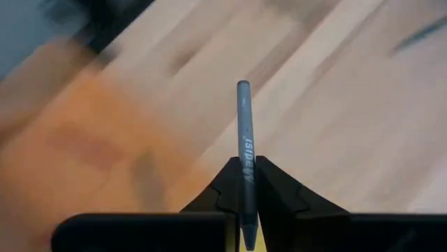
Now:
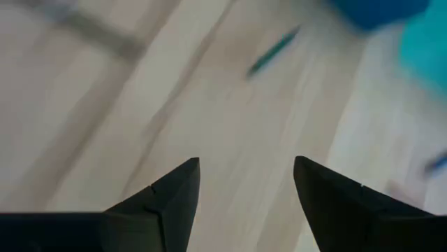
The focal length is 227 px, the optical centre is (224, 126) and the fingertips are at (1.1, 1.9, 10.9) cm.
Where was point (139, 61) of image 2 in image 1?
[316, 28]
